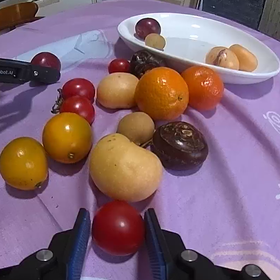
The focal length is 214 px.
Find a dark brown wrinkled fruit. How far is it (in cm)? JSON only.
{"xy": [179, 145], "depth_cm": 15.2}
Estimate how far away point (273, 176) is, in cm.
15.0
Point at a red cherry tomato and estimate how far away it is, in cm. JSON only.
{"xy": [118, 227], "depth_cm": 10.7}
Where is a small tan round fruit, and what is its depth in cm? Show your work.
Location: (135, 127)
Edges: (122, 118), (152, 136)
Apparent size = sqrt((152 - 122)^2 + (136 - 118)^2) = 35 px
True size ≈ 2.8 cm
Distance = focal length * true size / apparent size = 214 * 2.8 / 35 = 17.1 cm
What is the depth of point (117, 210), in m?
0.113
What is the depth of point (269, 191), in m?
0.142
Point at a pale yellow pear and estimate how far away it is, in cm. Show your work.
Location: (123, 168)
Edges: (91, 151), (156, 190)
Apparent size = sqrt((156 - 91)^2 + (190 - 151)^2) = 76 px
True size ≈ 4.7 cm
Distance = focal length * true size / apparent size = 214 * 4.7 / 76 = 13.2 cm
